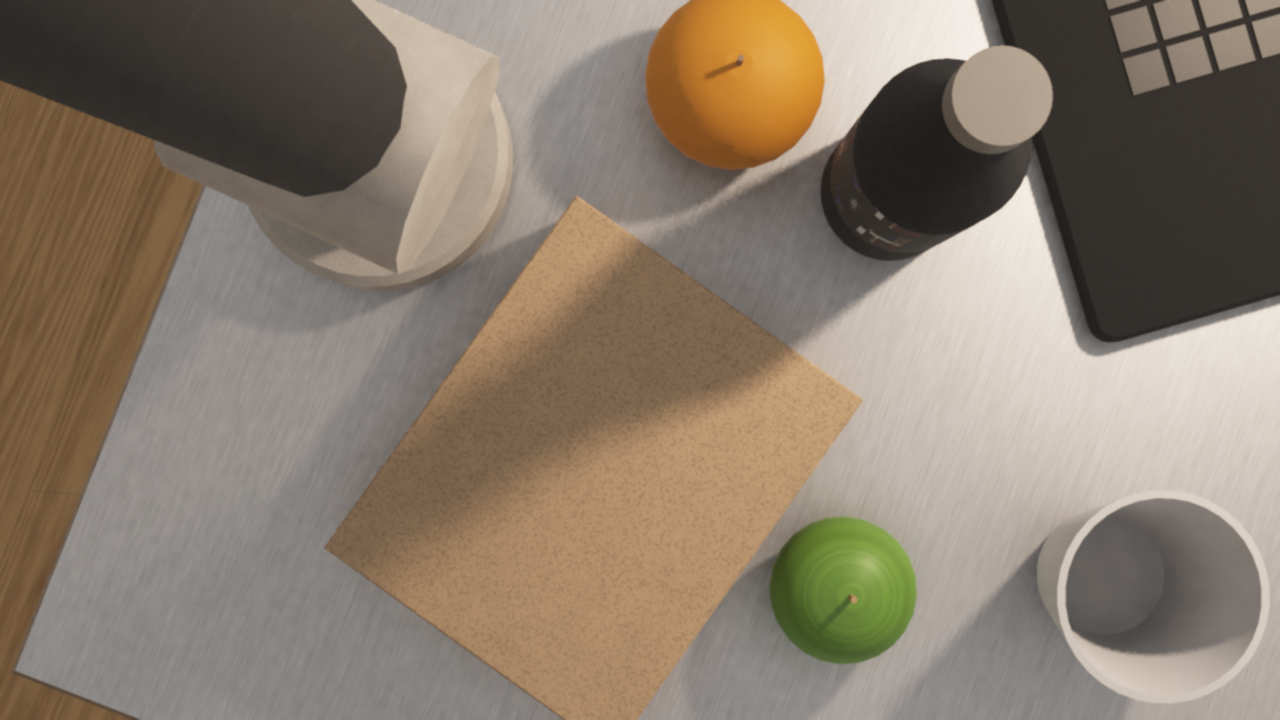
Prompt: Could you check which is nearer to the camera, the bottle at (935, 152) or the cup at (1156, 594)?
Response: Pretty sure it's the bottle.

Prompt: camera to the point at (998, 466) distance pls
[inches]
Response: Estimated at 29.4 in.

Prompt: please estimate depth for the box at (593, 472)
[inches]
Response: 27.2 in, roughly.

